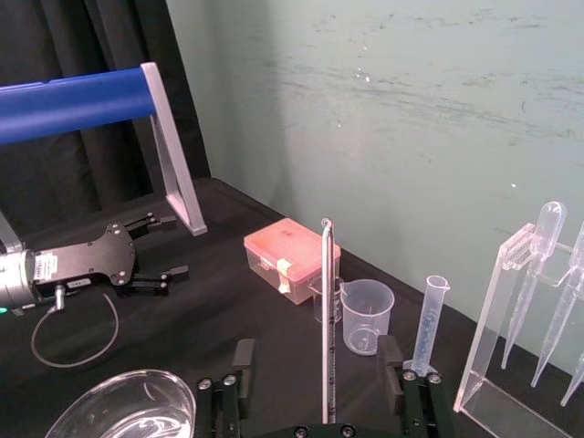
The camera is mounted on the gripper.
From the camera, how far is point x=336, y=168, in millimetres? 918mm.
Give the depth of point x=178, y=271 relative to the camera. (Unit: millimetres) 394mm.
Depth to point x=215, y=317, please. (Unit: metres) 0.467m.
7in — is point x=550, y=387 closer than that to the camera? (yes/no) No.
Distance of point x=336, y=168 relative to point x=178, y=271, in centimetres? 60.5cm.
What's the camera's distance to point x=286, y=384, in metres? 0.377m.
